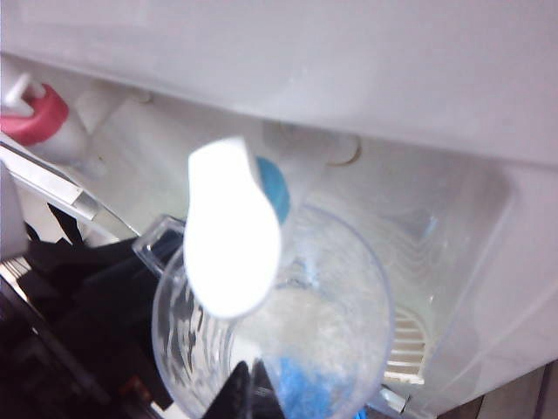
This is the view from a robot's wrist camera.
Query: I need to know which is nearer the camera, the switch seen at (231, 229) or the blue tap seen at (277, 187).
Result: switch
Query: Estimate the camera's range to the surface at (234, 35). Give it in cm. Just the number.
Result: 6.0
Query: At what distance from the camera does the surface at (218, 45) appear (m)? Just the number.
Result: 0.064
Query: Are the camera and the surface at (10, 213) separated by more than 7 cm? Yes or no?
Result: Yes
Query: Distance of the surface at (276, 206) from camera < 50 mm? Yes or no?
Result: No
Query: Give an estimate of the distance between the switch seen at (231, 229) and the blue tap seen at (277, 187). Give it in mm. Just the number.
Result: 35
